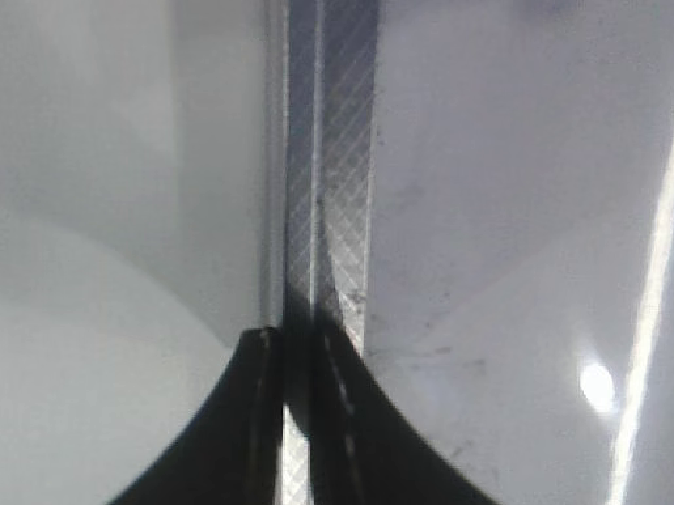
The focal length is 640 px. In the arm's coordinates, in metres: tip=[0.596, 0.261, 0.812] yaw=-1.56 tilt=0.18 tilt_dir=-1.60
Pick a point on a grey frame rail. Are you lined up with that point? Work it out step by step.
Grey frame rail: pixel (330, 177)
Where the gripper would land: (284, 356)
Error right in the picture ≈ 0.007 m
Error up in the picture ≈ 0.039 m
Picture right, in the arm's axes = (cos(yaw), sin(yaw)) = (cos(-1.56), sin(-1.56)) = (0.011, -1.000)
Picture up, in the arm's axes = (-sin(yaw), cos(yaw)) = (1.000, 0.011)
Move = error right × picture right + error up × picture up = 0.007 × (0.011, -1.000) + 0.039 × (1.000, 0.011) = (0.039, -0.007) m
Target = tip + move = (0.596, 0.261) + (0.039, -0.007) = (0.635, 0.254) m
Length of the move = √(0.039² + (-0.007)²) = 0.040 m
Lined up (within 0.02 m)? 0.040 ≥ 0.02, so no
